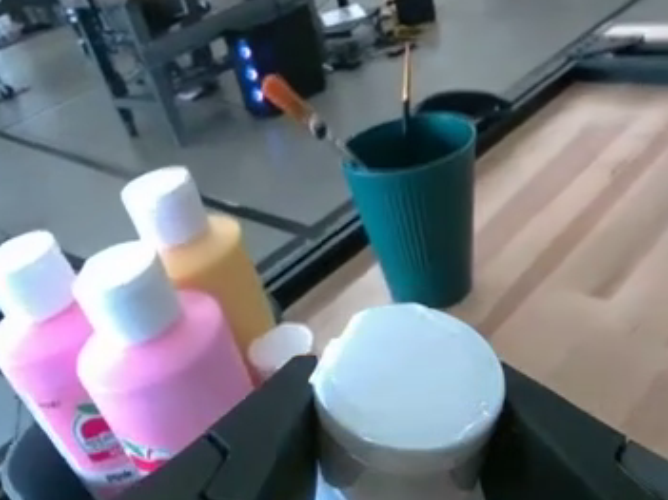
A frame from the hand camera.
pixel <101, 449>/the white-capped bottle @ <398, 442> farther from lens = Pixel <101, 449>.
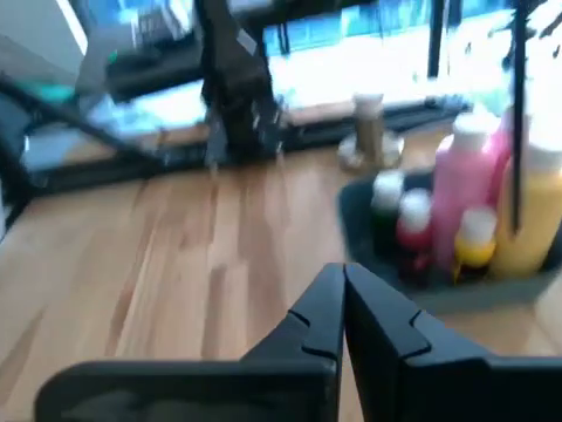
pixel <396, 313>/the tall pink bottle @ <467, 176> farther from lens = The tall pink bottle @ <467, 176>.
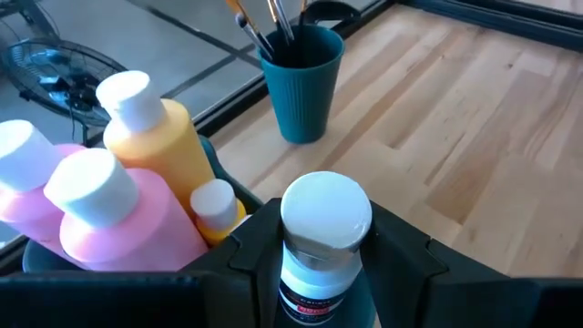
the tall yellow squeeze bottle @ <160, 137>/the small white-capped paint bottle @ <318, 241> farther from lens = The tall yellow squeeze bottle.
